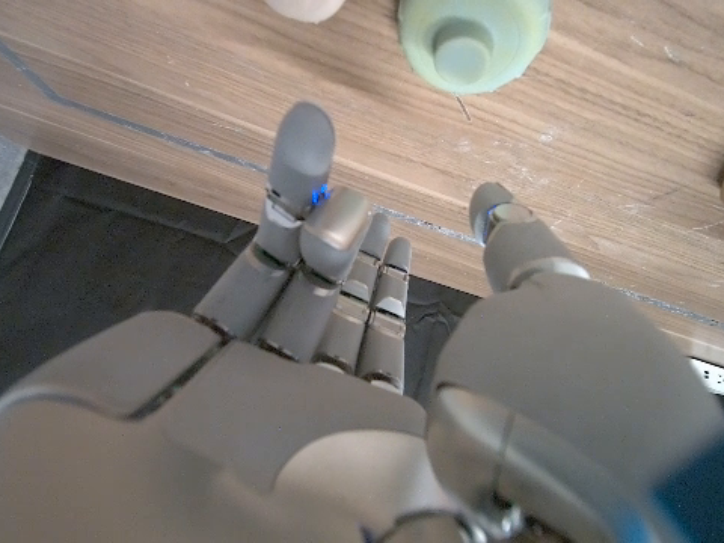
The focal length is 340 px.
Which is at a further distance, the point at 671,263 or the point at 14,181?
the point at 14,181

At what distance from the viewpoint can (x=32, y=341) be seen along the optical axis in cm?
54.1

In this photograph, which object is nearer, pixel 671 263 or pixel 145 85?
pixel 145 85

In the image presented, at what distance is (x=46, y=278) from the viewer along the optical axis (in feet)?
1.835

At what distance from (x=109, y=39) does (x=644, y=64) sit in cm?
32.6

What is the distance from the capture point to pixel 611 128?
0.647 feet

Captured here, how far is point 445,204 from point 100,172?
577 millimetres

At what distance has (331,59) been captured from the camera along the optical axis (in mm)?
205

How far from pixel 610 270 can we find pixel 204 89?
0.441 metres

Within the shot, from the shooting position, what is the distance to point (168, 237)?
0.593 meters

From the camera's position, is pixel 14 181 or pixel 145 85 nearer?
pixel 145 85

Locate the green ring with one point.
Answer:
[471, 35]

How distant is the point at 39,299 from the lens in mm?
553

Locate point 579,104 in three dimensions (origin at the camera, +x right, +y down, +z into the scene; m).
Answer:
(0.119, -0.084, 0.187)

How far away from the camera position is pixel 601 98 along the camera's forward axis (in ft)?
0.591

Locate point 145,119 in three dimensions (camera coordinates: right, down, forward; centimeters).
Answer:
(-21.9, -14.1, 34.5)

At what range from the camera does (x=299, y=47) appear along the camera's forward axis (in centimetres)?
20.3

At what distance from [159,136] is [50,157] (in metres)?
0.368
